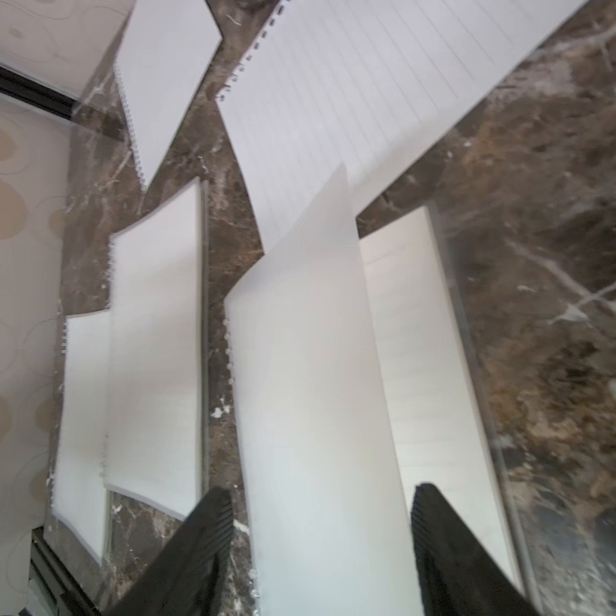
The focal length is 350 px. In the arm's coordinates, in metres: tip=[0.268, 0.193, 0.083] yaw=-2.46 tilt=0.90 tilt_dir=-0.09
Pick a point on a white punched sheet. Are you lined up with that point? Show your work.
White punched sheet: pixel (154, 458)
Spot straight below the gripper: (437, 449)
Error right in the picture ≈ -0.257 m
Error up in the picture ≈ -0.052 m
Picture right, in the arm's axes = (cos(yaw), sin(yaw)) = (cos(-2.46), sin(-2.46)) = (-0.777, -0.630)
Picture up, in the arm's axes = (-sin(yaw), cos(yaw)) = (0.630, -0.777)
Move = error right · picture right + error up · picture up = -0.257 · (-0.777, -0.630) + (-0.052) · (0.630, -0.777) = (0.167, 0.202) m
New position = tip + move = (0.268, 0.193) + (0.167, 0.202) = (0.435, 0.395) m
Distance to move = √(0.167² + 0.202²) = 0.262 m
Lined up (within 0.02 m)? 0.262 ≥ 0.02, so no
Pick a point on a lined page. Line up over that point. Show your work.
Lined page: pixel (438, 430)
Spot straight below the gripper: (437, 449)
Error right in the picture ≈ 0.001 m
Error up in the picture ≈ 0.007 m
Picture right, in the arm's axes = (cos(yaw), sin(yaw)) = (cos(-2.46), sin(-2.46)) = (-0.777, -0.630)
Picture up, in the arm's axes = (-sin(yaw), cos(yaw)) = (0.630, -0.777)
Move = error right · picture right + error up · picture up = 0.001 · (-0.777, -0.630) + 0.007 · (0.630, -0.777) = (0.004, -0.006) m
New position = tip + move = (0.268, 0.193) + (0.004, -0.006) = (0.272, 0.187) m
Distance to move = √(0.004² + (-0.006)²) = 0.007 m
Lined up already (within 0.02 m)? 0.007 < 0.02, so yes
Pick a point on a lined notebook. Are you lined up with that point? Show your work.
Lined notebook: pixel (355, 78)
Spot straight below the gripper: (437, 449)
Error right in the picture ≈ -0.043 m
Error up in the picture ≈ 0.184 m
Picture right, in the arm's axes = (cos(yaw), sin(yaw)) = (cos(-2.46), sin(-2.46)) = (-0.777, -0.630)
Picture up, in the arm's axes = (-sin(yaw), cos(yaw)) = (0.630, -0.777)
Move = error right · picture right + error up · picture up = -0.043 · (-0.777, -0.630) + 0.184 · (0.630, -0.777) = (0.149, -0.116) m
New position = tip + move = (0.268, 0.193) + (0.149, -0.116) = (0.417, 0.077) m
Distance to move = √(0.149² + (-0.116)²) = 0.189 m
Lined up (within 0.02 m)? 0.189 ≥ 0.02, so no
